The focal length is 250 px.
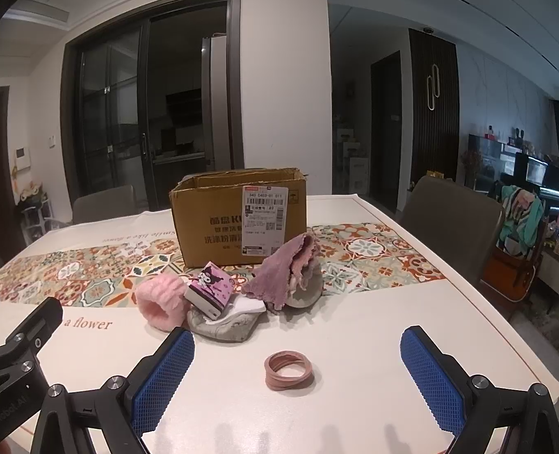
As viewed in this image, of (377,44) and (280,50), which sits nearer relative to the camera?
(280,50)

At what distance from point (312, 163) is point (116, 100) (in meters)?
1.617

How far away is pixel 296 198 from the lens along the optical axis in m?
0.415

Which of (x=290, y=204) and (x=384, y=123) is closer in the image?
(x=290, y=204)

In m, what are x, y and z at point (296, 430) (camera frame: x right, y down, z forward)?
(0.012, 0.177, 0.168)

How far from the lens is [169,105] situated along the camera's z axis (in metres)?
3.297

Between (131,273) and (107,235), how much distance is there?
35.6 centimetres

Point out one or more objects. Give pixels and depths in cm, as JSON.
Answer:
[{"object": "fluffy pink cuff", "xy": [160, 303], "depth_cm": 27.1}, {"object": "table", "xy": [395, 312], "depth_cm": 30.6}, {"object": "grey sock", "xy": [224, 328], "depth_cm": 27.7}, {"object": "mauve towel", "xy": [282, 271], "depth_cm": 32.2}, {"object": "open cardboard box", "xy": [239, 226], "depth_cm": 42.8}, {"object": "small purple-and-white cartoon packet", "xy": [209, 291], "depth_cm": 30.2}]

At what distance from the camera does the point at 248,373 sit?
9.24 inches

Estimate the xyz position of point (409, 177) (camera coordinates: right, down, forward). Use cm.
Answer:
(141.4, -57.7, 249.4)

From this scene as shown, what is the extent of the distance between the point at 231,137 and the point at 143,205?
0.901m

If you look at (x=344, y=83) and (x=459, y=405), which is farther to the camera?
(x=344, y=83)

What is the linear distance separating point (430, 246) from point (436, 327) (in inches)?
12.56

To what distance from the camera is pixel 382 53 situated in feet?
8.382

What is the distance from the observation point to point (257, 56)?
138.2 cm

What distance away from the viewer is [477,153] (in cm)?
224.8

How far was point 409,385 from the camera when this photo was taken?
0.642 feet

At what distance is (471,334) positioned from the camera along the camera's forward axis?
240 mm
